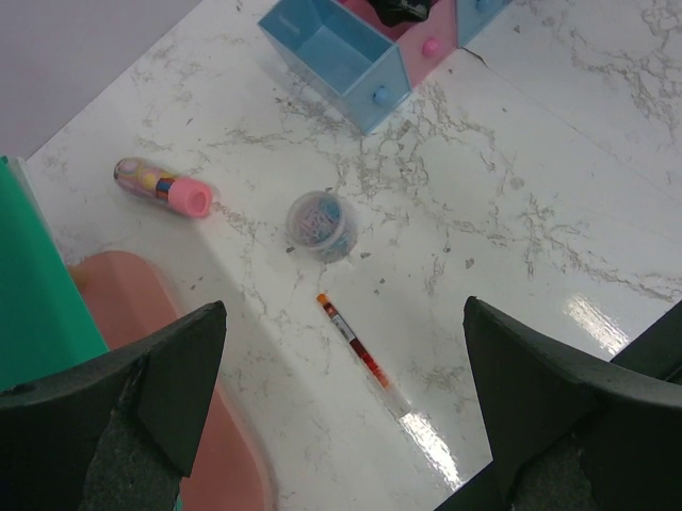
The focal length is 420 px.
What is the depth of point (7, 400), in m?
0.07
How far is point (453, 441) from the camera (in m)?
0.36
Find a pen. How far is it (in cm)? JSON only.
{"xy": [399, 407], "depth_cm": 38.2}
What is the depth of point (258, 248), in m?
0.47
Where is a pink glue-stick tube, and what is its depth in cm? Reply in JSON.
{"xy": [188, 196], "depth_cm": 47.1}
